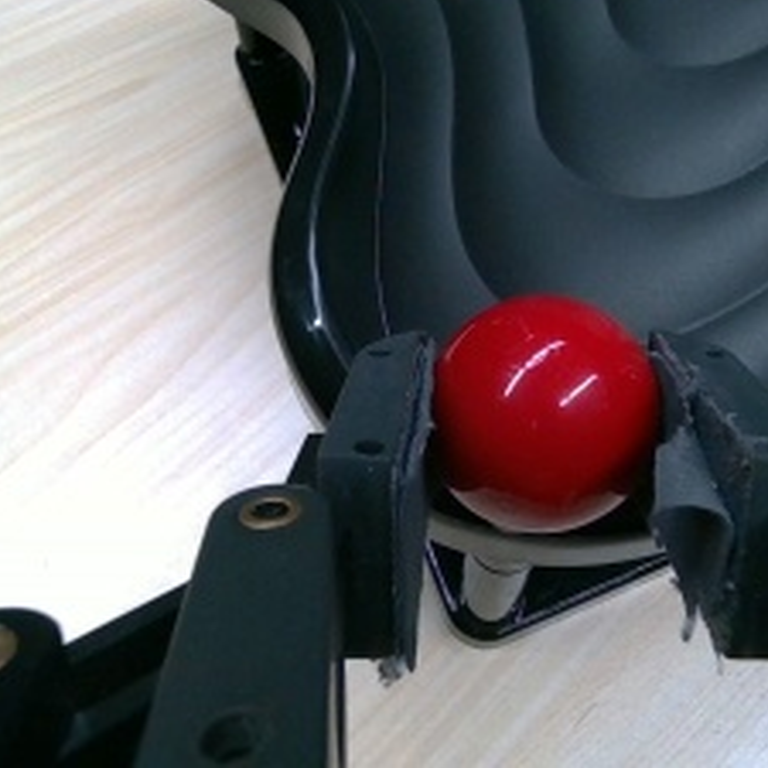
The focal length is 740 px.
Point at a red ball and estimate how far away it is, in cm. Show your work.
Location: (544, 407)
Edges: (546, 295), (546, 534)
Apparent size = 534 − 295 = 239 px
Physical size ≈ 3.1 cm
Distance from the camera = focal length × physical size ÷ apparent size = 740 × 3.1 ÷ 239 = 9.6 cm
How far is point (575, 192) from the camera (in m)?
0.14
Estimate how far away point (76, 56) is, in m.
0.33
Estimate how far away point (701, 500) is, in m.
0.08
